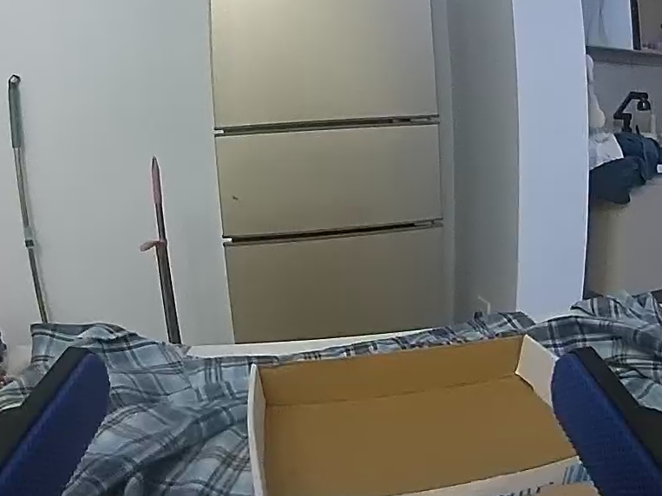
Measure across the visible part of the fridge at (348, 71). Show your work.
Physical size ≈ 51.3 cm
Endpoints: (213, 78), (433, 67)
Size in the image = √((433 − 213)² + (78 − 67)²) = 220 px
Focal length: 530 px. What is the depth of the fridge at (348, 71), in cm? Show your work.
Distance from the camera = focal length × physical size / size in the image = 530 × 51.3 / 220 = 123.6 cm
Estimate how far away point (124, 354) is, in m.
0.474
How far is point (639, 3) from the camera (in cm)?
183.8
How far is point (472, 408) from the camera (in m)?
0.398
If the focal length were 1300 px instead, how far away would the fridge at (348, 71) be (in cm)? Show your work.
Distance from the camera = focal length × physical size / size in the image = 1300 × 51.3 / 220 = 303.1 cm
